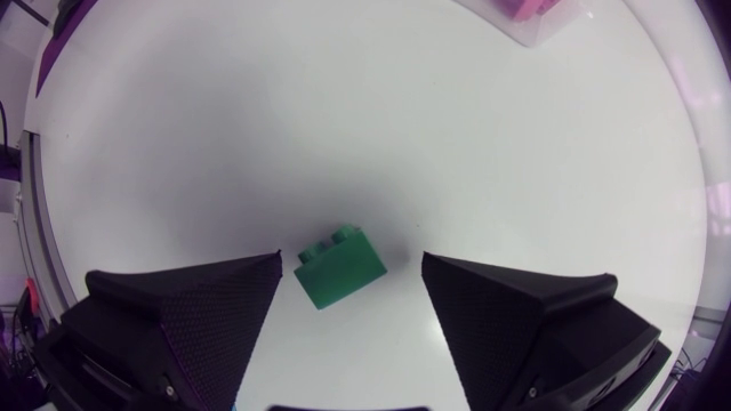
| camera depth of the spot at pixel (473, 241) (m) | 0.126 |
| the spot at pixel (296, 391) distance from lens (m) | 0.118 |
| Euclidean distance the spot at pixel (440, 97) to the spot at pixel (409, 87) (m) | 0.018 |
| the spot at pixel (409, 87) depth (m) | 0.134 |
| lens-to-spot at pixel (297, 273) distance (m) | 0.095 |
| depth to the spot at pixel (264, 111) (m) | 0.134 |
